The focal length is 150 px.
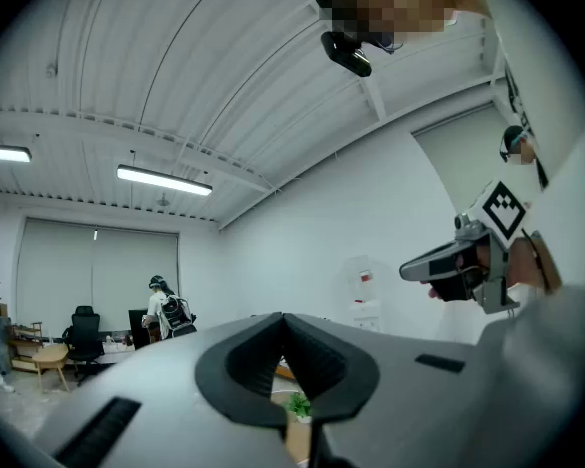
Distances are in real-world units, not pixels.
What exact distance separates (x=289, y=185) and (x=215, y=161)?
1262mm

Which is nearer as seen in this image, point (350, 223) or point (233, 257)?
point (350, 223)

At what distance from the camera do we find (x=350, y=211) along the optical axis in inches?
74.42

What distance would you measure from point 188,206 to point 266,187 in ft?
5.817

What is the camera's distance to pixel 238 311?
3.080 metres

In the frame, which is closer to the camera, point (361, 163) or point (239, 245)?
point (361, 163)

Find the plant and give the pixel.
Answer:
(300, 407)

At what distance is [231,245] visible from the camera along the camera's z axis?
348.5 cm

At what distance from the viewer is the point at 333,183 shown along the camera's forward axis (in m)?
2.072

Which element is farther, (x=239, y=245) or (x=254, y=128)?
(x=239, y=245)

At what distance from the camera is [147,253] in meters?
2.393

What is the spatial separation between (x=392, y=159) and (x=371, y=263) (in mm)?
1304

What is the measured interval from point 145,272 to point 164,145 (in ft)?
8.505

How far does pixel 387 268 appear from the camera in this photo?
1.538 m

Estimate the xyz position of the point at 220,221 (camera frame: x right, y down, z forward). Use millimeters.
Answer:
(-1887, -340, 3707)

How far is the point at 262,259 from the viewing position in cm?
277.2

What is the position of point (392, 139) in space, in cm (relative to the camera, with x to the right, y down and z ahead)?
(130.4, -122.5, 160.3)

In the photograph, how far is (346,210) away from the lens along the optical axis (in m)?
1.924
